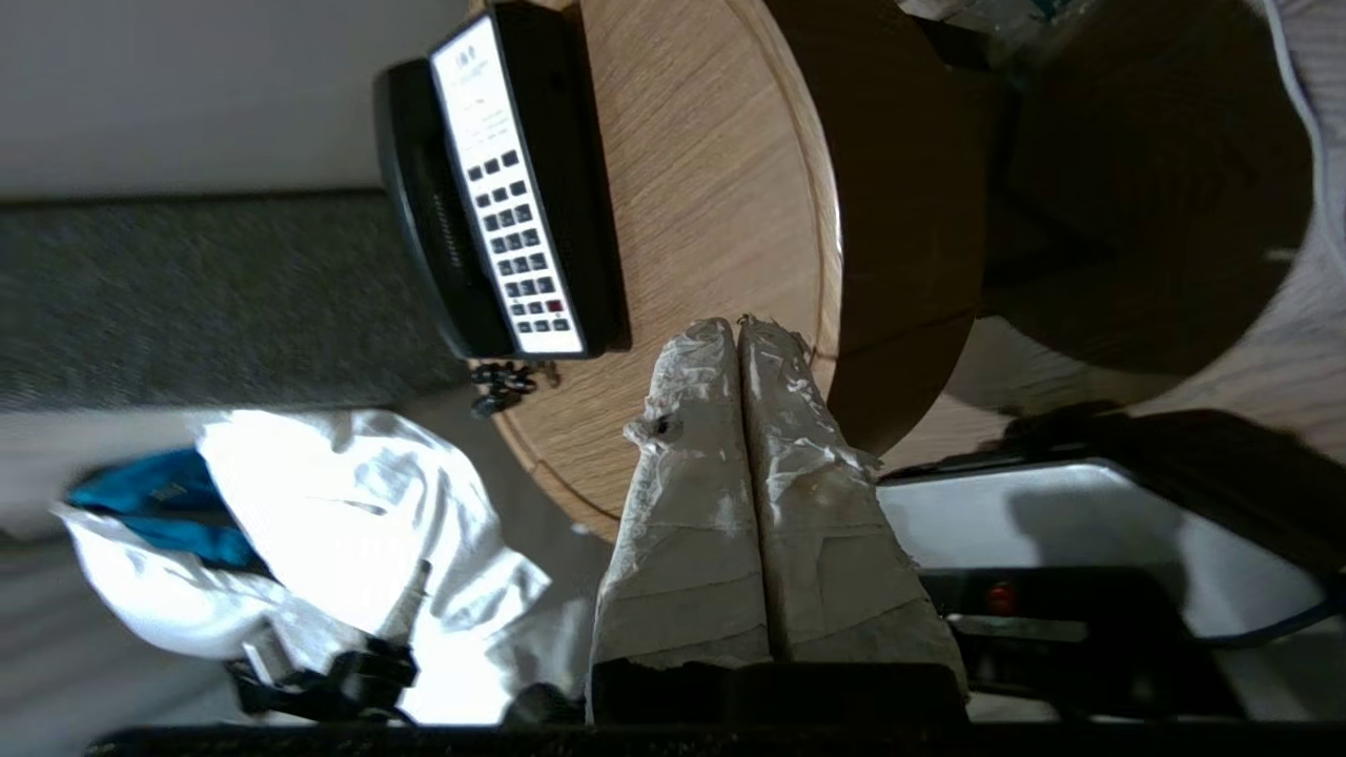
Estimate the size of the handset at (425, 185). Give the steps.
Actual size: about 19.2 cm
Edges: (389, 68), (478, 356)
Size in pixels = sqrt((478 - 389)^2 + (356 - 68)^2) = 301 px
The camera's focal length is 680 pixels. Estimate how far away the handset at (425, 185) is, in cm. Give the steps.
Depth = focal length * actual size / size in pixels = 680 * 19.2 / 301 = 43.4 cm
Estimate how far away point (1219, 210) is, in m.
0.672
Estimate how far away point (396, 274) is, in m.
0.842
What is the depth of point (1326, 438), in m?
0.653
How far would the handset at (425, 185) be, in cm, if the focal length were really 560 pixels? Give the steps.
Depth = focal length * actual size / size in pixels = 560 * 19.2 / 301 = 35.7 cm
